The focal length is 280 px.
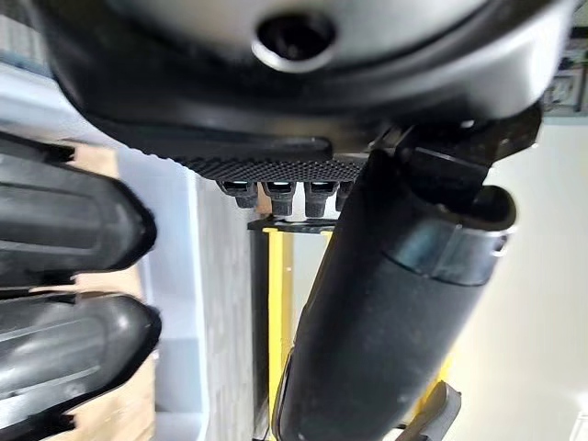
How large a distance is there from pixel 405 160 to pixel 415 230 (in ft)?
0.04

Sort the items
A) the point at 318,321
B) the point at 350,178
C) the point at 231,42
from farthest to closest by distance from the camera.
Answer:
the point at 350,178
the point at 318,321
the point at 231,42

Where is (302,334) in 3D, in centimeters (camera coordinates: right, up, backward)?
(-0.1, -2.5, -6.8)

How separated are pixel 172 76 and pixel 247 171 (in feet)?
0.14

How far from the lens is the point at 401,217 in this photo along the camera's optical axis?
0.159 feet

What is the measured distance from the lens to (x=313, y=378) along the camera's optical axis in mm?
67

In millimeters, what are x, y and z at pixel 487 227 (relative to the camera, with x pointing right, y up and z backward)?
(30, 1, -47)

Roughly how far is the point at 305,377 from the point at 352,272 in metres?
0.03

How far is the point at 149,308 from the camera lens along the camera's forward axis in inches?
15.66

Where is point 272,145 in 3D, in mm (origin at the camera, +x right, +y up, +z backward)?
(-8, 18, -58)

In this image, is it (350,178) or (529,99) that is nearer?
(529,99)

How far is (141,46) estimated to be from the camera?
0.141 feet

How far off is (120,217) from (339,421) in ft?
1.22

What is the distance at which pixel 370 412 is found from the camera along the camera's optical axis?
0.07 m

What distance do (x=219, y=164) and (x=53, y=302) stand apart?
0.29 meters

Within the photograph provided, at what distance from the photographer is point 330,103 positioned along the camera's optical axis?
48 mm

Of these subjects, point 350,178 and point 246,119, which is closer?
point 246,119

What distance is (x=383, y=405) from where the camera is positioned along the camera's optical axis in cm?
6.5

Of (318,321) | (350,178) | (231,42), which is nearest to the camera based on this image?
(231,42)

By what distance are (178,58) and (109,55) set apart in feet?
0.04

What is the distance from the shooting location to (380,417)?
0.07 metres

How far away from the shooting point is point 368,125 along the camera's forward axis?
52 millimetres
